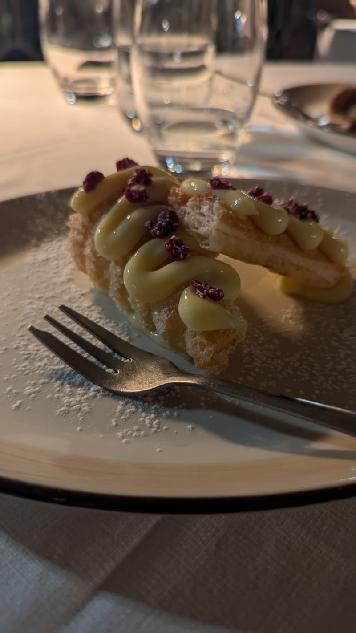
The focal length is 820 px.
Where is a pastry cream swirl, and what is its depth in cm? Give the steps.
Position in the image: (154, 253)
Opposite edges: (97, 185), (231, 327)
Size in the image = √((231 − 97)² + (327 − 185)²) = 195 px
Physical size ≈ 7.0 cm
Distance = focal length × physical size ÷ size in the image = 820 × 7.0 ÷ 195 = 29.4 cm
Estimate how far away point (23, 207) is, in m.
0.38
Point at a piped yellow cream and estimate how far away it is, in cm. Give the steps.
Position in the image: (273, 219)
Opposite edges: (184, 181), (347, 253)
Size in the image = √((347 − 184)² + (253 − 181)²) = 178 px
Physical size ≈ 6.7 cm
Distance = focal length × physical size ÷ size in the image = 820 × 6.7 ÷ 178 = 30.9 cm
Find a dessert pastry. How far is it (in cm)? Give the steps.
Position in the image: (156, 263)
Opposite edges: (88, 174), (228, 356)
Size in the image = √((228 − 88)² + (356 − 174)²) = 230 px
Physical size ≈ 8.4 cm
Distance = focal length × physical size ÷ size in the image = 820 × 8.4 ÷ 230 = 29.9 cm
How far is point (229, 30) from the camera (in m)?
0.43
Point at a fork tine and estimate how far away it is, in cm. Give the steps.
Position in the image: (76, 359)
Opposite edges: (29, 327), (115, 390)
Size in the image = √((115 − 29)² + (390 − 327)²) = 107 px
Physical size ≈ 3.6 cm
Distance = focal length × physical size ÷ size in the image = 820 × 3.6 ÷ 107 = 27.6 cm
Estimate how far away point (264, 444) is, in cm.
24.5
